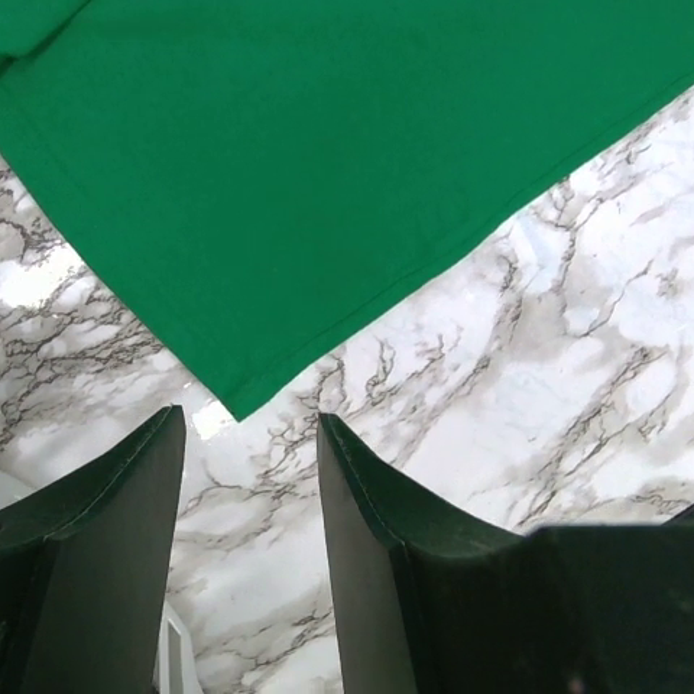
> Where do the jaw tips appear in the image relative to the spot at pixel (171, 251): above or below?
In the image, the jaw tips are below the spot at pixel (171, 251).
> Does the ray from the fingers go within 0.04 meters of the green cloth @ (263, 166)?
Yes.
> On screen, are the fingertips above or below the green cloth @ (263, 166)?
The fingertips appear below the green cloth @ (263, 166) in the picture.
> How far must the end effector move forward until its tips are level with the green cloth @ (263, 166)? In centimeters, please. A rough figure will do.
16 centimeters more.
